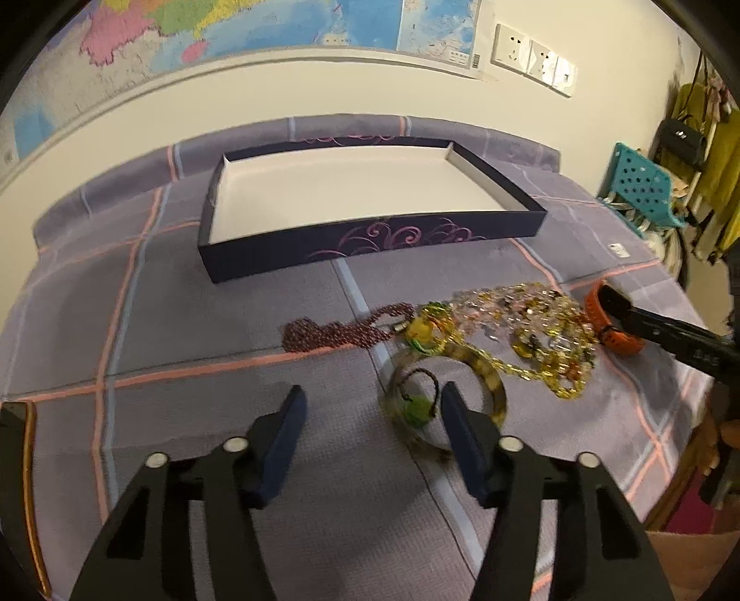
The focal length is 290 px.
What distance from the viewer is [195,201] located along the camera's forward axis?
9.18 inches

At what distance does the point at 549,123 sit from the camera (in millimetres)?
422

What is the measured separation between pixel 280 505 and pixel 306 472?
0.064ft

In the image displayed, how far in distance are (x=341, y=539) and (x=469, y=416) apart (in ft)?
0.242

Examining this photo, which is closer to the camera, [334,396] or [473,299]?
[334,396]

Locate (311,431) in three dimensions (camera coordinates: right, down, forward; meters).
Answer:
(-0.027, 0.051, 0.121)

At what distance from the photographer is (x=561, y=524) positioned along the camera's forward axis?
4.9cm

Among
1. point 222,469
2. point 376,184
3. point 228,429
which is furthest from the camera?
point 376,184

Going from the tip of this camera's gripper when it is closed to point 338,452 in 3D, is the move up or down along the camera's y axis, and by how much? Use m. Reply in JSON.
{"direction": "down", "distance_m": 0.025}

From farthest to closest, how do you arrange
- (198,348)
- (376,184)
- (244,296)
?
(376,184), (244,296), (198,348)

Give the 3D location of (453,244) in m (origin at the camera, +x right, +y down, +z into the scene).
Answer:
(0.068, -0.062, 0.220)

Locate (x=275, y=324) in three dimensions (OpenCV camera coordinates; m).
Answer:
(-0.055, 0.003, 0.155)

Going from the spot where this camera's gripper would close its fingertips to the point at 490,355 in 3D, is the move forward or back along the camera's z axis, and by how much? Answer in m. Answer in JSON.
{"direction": "forward", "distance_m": 0.025}

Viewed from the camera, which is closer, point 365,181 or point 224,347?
point 224,347

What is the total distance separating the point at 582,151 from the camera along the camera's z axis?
0.498 m

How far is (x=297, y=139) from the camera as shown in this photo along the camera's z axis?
0.326 meters

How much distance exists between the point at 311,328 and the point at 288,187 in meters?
0.174

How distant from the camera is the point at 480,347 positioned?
0.521 feet

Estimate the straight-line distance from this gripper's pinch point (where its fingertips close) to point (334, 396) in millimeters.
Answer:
18

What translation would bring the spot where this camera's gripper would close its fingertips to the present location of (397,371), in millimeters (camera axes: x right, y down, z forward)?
(14, -8, 15)

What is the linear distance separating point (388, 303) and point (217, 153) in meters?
0.330

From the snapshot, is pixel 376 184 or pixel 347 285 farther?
pixel 376 184

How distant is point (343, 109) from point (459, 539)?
47.8 centimetres

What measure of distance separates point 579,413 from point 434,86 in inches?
18.80

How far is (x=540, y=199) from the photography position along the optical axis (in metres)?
0.312

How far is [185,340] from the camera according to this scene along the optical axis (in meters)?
0.141

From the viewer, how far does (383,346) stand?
0.154 metres
